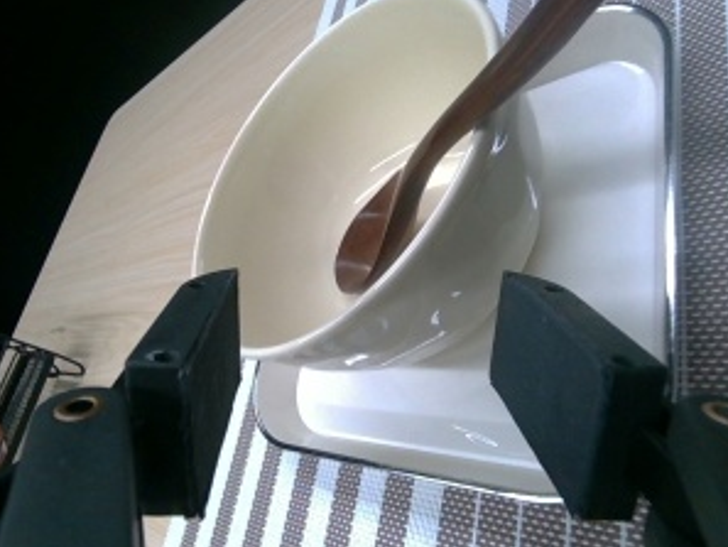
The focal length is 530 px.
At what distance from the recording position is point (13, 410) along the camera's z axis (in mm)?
401

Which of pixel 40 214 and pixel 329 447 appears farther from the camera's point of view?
pixel 40 214

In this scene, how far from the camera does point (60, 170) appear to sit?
1.177 meters

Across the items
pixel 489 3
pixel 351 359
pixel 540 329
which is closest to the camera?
pixel 540 329

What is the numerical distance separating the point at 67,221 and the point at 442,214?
27.09 inches

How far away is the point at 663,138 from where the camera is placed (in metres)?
0.157

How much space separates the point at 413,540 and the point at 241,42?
435 mm

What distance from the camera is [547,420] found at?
8.5 cm

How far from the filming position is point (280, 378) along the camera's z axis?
0.221m

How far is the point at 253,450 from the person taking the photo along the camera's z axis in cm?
23.1

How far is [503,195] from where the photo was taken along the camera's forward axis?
130mm

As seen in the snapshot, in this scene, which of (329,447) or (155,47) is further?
(155,47)

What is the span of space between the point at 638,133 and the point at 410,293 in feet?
0.318

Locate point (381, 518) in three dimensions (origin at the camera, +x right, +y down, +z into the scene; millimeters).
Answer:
(5, 80, 175)

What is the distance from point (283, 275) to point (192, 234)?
7.44 inches

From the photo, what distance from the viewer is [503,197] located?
130 mm

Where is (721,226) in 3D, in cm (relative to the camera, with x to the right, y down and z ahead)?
(9.0, -1.2, 14.4)

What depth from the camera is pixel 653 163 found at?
6.30 inches

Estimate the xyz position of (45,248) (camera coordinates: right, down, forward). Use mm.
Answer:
(-731, -56, 1152)

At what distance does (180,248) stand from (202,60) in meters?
0.256

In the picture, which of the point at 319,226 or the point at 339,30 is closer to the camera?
the point at 339,30

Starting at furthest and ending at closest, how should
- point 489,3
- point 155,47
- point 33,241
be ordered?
1. point 155,47
2. point 33,241
3. point 489,3

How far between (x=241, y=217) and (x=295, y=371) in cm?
7.0
